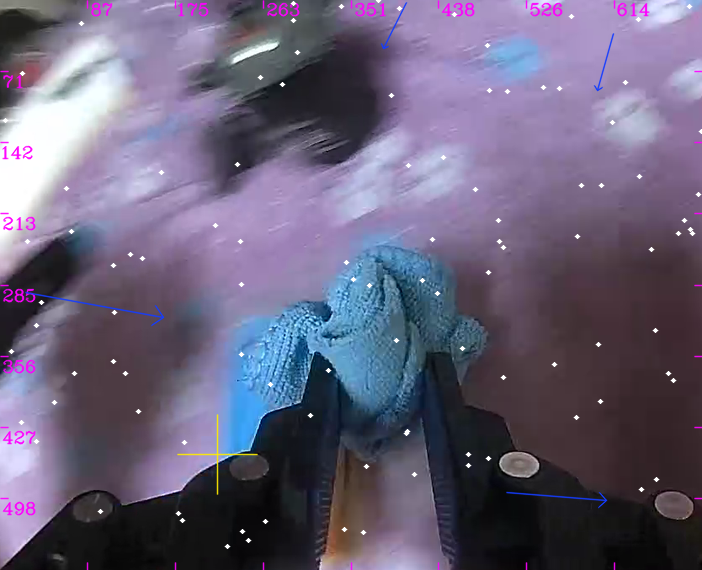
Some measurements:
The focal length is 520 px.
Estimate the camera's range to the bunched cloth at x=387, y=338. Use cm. Roughly 12 centimeters
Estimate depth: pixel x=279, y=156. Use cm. Roughly 21 centimeters
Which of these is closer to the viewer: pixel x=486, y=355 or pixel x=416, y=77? Pixel x=486, y=355
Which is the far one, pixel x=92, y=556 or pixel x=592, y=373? Pixel x=592, y=373
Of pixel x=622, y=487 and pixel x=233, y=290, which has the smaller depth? Pixel x=622, y=487
